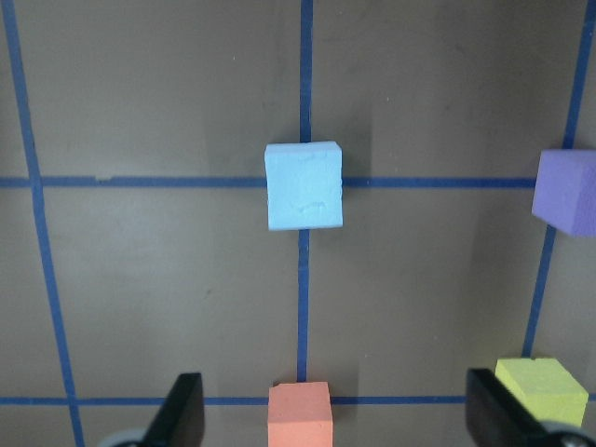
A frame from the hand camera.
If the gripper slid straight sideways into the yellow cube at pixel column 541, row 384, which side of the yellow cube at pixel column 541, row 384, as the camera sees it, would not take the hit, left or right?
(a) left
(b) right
(b) right
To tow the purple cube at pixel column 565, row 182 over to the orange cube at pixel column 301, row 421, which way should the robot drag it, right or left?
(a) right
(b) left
(b) left
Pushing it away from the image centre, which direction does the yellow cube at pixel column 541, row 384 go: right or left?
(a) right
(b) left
(a) right
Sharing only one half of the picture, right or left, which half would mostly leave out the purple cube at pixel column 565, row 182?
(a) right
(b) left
(b) left
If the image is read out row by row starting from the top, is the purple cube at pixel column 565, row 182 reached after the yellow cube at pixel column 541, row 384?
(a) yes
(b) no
(b) no
